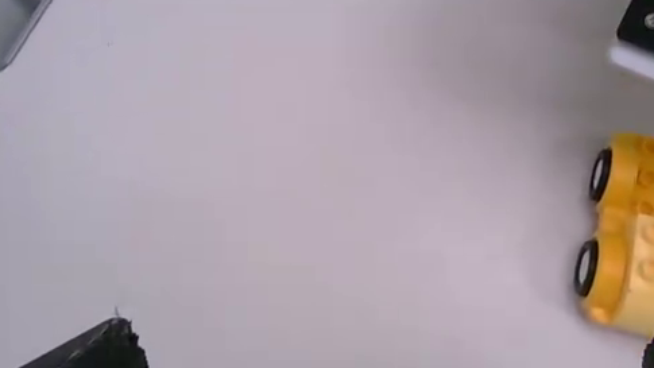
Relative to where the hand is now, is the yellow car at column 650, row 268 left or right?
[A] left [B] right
[B] right
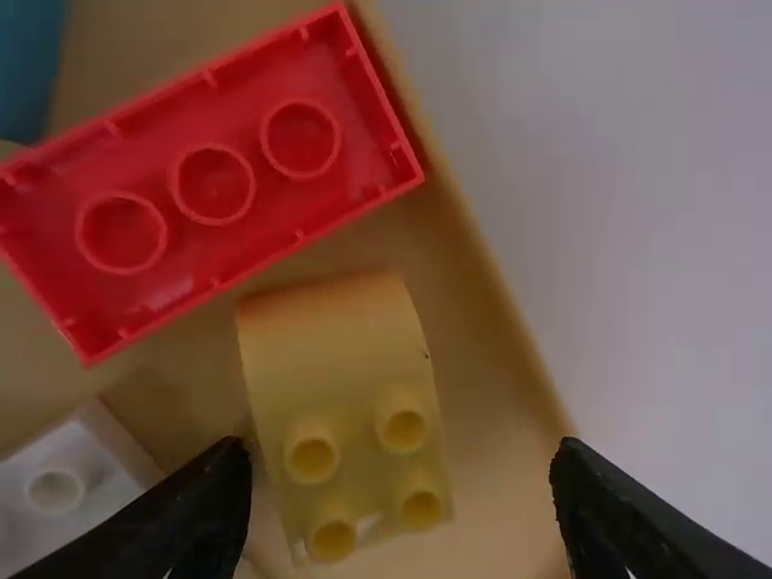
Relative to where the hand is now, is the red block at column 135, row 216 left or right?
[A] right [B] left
[B] left
